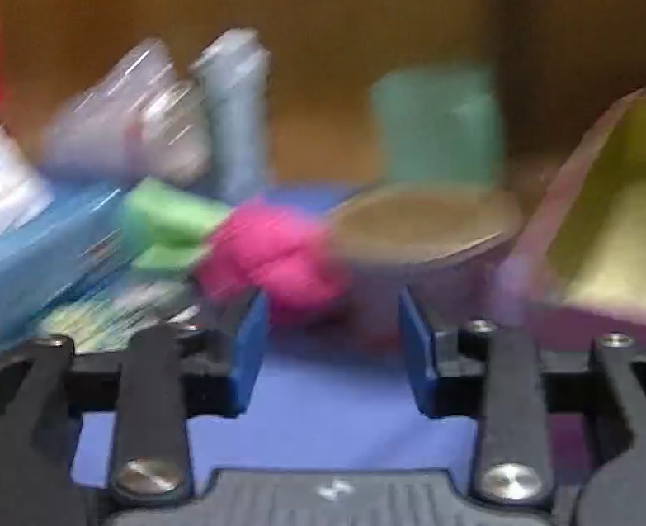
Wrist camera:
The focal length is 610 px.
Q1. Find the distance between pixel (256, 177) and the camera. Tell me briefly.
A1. Maybe 0.48 metres.

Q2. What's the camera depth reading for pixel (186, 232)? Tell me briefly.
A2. About 0.33 metres.

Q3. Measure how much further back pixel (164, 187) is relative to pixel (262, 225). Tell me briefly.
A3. Something like 0.22 metres.

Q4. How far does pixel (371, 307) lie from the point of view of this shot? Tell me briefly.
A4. About 0.26 metres from the camera.

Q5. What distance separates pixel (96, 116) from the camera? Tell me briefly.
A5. It's about 0.51 metres away.

